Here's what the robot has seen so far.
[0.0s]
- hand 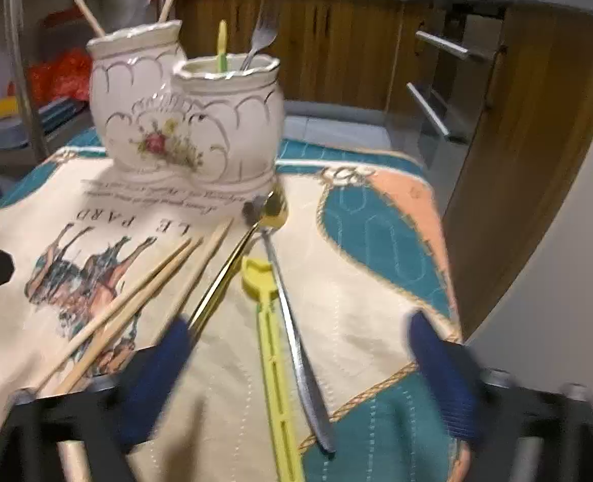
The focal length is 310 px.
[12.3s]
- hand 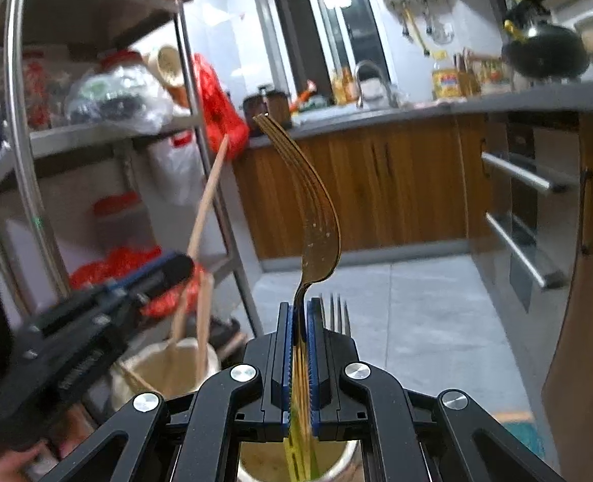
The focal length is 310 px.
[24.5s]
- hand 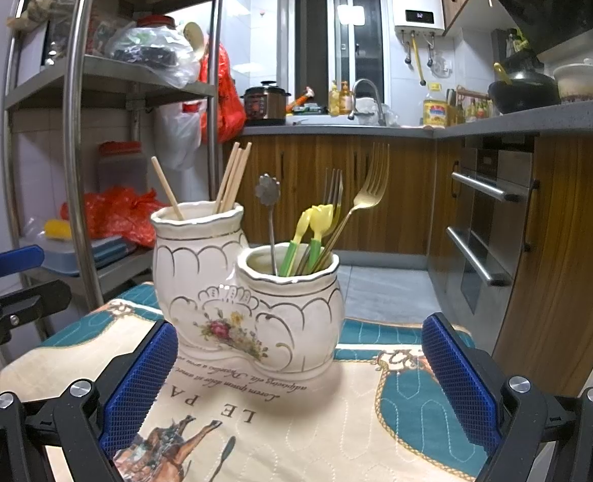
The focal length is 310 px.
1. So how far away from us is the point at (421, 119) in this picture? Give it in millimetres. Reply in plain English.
Its depth is about 1872 millimetres.
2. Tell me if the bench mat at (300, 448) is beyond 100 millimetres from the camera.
Yes.
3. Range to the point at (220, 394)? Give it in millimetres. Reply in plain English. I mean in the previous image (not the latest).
72 millimetres from the camera.
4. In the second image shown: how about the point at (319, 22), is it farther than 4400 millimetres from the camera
No.
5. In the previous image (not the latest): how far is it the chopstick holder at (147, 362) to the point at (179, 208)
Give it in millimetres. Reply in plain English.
~1109 millimetres
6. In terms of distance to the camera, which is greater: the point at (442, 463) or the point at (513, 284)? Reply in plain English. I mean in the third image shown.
The point at (513, 284) is more distant.
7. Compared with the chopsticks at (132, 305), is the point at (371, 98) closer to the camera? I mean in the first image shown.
No.
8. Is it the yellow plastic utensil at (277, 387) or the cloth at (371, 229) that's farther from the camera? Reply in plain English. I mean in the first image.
The cloth is the farther one.
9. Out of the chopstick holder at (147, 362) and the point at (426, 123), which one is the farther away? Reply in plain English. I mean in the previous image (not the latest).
The point at (426, 123) is deeper.
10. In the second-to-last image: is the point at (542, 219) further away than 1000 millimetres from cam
No.
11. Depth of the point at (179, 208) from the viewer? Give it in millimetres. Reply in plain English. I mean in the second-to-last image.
About 1227 millimetres.
